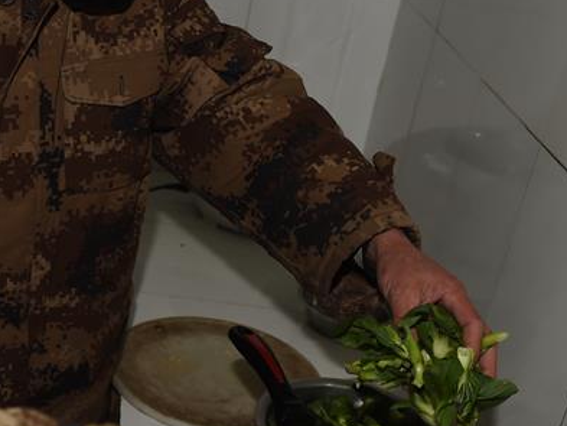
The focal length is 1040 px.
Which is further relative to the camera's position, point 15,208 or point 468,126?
point 468,126

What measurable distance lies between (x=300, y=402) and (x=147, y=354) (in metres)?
0.38

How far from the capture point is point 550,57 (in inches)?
62.7

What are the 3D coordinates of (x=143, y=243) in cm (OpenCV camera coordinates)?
(-31, 7, 232)

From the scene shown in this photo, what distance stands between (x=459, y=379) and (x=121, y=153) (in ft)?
2.01

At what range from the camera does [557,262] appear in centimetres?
149

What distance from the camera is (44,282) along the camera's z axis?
1.57 metres

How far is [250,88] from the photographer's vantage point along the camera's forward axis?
1.63 metres

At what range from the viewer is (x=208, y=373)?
1815mm

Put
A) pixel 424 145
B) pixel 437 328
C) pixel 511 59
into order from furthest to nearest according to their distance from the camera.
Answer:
1. pixel 424 145
2. pixel 511 59
3. pixel 437 328

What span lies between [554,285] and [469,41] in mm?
629

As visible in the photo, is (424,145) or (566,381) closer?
(566,381)

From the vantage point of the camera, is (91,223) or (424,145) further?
(424,145)

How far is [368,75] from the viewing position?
2.57m

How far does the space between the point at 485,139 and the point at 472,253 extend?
0.19 metres

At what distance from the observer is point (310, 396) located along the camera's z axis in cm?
160

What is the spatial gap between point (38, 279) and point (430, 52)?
103cm

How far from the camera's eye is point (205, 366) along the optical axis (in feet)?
6.01

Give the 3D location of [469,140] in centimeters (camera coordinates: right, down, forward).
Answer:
(32, -13, 190)

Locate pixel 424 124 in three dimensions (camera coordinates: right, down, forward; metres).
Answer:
(0.28, -0.18, 2.17)

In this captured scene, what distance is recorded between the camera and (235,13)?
2.48 meters

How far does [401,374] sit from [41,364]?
58 cm

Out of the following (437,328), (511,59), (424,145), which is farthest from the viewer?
(424,145)
